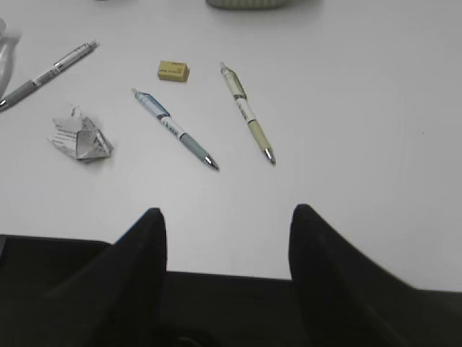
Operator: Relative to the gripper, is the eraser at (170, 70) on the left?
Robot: yes
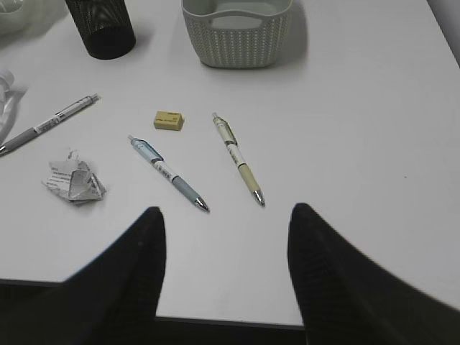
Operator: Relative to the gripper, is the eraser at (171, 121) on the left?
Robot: yes
